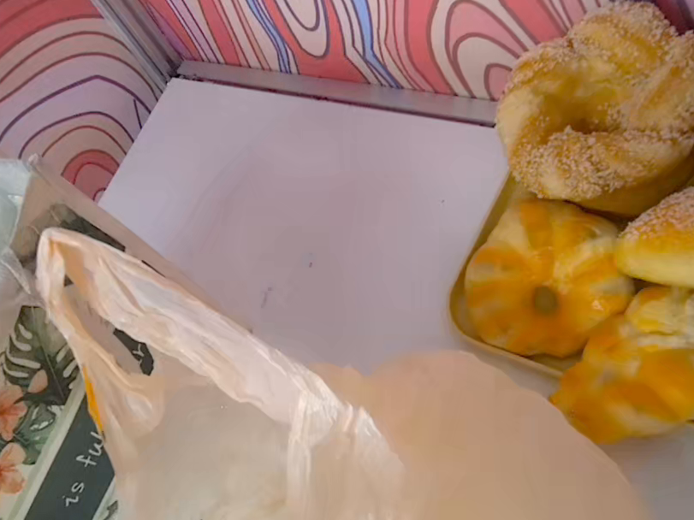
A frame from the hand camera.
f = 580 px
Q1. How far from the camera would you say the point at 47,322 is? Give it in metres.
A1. The depth of the point at 47,322 is 0.353 meters.

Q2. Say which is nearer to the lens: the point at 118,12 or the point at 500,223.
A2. Comparing how far the point at 118,12 and the point at 500,223 are from the camera, the nearer is the point at 500,223.

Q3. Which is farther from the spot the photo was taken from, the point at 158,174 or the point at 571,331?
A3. Between the point at 158,174 and the point at 571,331, the object deeper in the scene is the point at 158,174.

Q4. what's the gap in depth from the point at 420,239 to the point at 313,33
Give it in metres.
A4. Along the optical axis, the point at 313,33 lies beyond the point at 420,239 by 0.120 meters.

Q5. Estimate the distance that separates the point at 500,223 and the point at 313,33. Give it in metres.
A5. The point at 313,33 lies at a distance from the point at 500,223 of about 0.307 meters.

